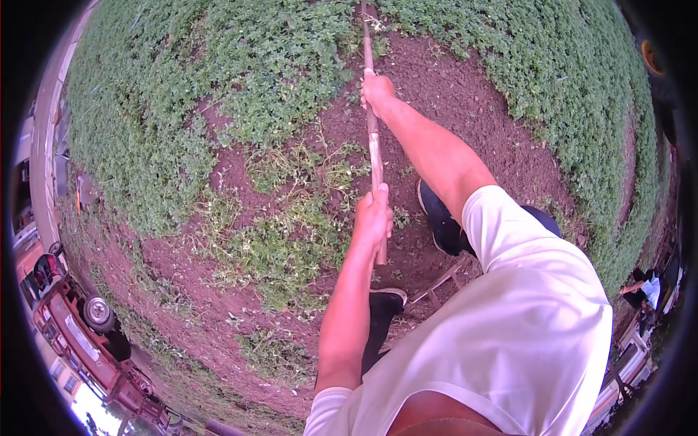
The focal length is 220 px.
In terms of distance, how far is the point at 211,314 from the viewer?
3.108ft

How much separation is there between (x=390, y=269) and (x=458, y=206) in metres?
0.558

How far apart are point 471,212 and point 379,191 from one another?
0.201 metres

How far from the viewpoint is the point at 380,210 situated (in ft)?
1.296

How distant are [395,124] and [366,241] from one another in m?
0.215

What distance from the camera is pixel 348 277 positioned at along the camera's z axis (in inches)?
14.67

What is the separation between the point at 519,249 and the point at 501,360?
4.14 inches

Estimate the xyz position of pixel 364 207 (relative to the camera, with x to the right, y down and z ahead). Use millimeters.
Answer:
(18, -16, 400)

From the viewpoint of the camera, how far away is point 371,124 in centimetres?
43.2

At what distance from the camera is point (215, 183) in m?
0.699

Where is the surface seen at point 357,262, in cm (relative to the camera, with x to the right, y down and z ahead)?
(0.5, 8.0, 37.6)

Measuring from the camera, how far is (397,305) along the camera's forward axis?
0.743 metres

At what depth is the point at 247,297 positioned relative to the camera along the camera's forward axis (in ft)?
2.816

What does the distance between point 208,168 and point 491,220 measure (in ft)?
2.448

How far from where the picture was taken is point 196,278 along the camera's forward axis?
879mm

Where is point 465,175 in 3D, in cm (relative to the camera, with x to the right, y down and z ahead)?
(15.3, -5.7, 28.0)

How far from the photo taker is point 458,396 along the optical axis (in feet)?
0.420
